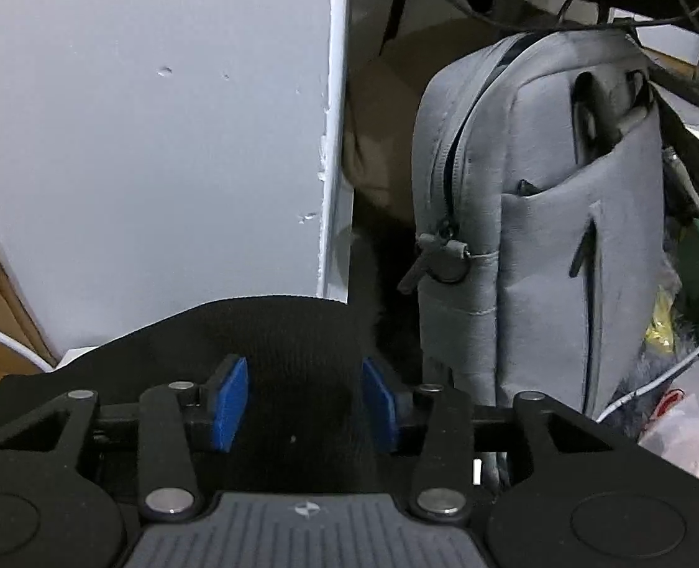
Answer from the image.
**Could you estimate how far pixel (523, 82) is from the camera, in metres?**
Roughly 0.197 m.

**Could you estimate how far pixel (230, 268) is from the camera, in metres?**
Roughly 0.233 m.

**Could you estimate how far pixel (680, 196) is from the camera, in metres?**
Roughly 0.602 m.

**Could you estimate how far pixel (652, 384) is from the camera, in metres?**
Roughly 0.396 m.

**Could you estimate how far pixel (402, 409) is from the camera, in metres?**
Roughly 0.096 m.

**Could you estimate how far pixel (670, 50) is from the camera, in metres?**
Roughly 1.519 m.

